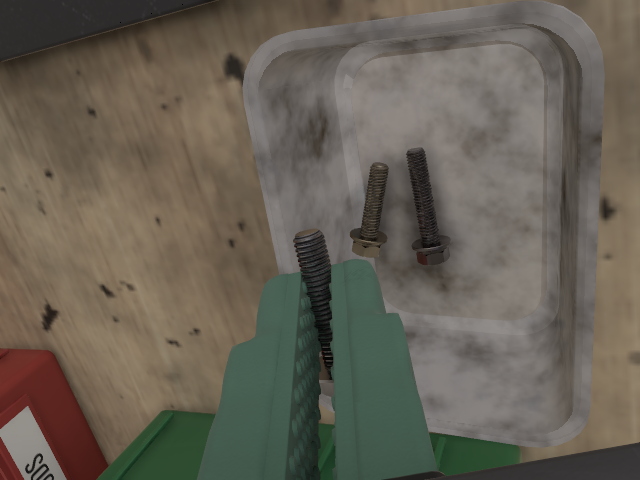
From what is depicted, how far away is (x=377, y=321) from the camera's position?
11.6 centimetres

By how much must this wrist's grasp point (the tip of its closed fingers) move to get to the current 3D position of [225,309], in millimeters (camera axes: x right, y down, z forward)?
(-54, 23, 176)

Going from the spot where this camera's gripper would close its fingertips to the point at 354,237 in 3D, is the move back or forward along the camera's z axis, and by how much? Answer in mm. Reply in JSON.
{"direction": "forward", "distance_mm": 102}

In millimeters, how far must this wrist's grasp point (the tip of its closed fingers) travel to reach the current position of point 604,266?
143

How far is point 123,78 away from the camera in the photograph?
28.5 centimetres

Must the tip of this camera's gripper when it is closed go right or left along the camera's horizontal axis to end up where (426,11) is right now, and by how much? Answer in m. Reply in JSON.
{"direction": "right", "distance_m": 0.039}

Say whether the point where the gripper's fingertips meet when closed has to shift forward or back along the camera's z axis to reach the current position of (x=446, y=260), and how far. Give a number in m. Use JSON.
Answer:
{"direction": "forward", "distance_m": 0.095}

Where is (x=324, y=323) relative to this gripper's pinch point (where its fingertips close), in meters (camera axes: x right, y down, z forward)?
(0.000, 0.005, -0.006)

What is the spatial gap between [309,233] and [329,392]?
4.1cm

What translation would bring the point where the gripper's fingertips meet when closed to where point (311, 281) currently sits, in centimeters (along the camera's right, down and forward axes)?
(-0.3, -0.5, -0.8)

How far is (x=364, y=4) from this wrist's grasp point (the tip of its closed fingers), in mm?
132

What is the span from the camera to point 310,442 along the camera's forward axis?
0.11 m

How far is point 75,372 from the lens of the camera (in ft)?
1.34

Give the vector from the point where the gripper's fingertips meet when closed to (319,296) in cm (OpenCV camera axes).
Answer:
(-0.1, -0.2, -0.7)

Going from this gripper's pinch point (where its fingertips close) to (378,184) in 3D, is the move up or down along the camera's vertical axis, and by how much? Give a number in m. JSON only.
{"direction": "up", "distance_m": 0.039}

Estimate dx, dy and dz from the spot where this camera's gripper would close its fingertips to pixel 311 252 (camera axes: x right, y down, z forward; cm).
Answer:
(-0.3, -1.3, -0.9)

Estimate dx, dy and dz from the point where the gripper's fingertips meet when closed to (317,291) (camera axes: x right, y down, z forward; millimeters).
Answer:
(-2, -3, -7)

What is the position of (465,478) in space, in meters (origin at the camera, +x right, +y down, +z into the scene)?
(0.015, 0.025, 0.061)
